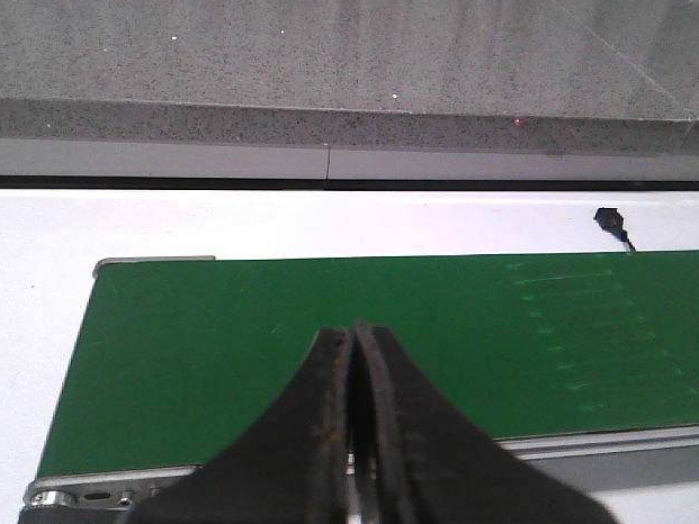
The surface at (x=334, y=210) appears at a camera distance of 56.0 centimeters.
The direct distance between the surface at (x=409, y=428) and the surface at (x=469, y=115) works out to 50.7 centimeters.
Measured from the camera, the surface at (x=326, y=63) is 60.0 centimeters away.
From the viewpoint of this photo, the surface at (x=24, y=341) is 40.7 centimeters away.
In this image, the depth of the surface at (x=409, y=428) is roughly 7.6 centimeters.
